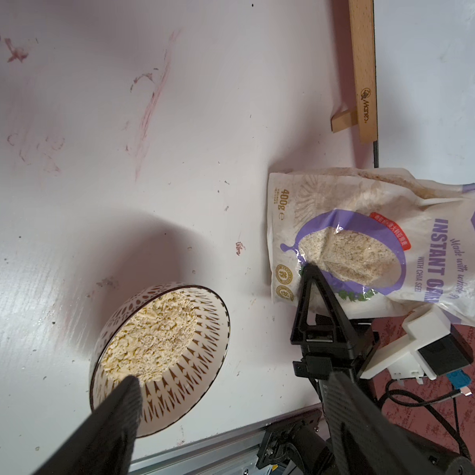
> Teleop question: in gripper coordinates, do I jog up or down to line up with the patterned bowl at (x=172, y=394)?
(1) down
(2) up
1
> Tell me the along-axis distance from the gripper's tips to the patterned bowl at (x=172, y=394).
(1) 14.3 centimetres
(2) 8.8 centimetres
2
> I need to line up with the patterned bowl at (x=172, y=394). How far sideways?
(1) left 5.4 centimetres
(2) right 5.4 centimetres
1
